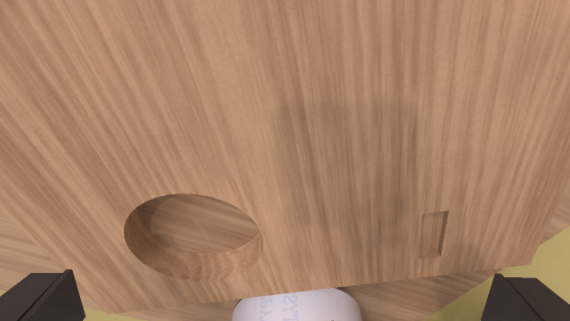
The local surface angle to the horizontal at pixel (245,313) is 90°.
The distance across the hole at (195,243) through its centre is 5.0 centimeters.
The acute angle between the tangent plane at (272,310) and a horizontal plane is 90°.
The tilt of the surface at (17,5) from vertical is 90°.
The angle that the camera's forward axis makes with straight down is 38°.
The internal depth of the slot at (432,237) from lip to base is 0.3 centimeters.
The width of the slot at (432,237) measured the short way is 0.9 centimeters.
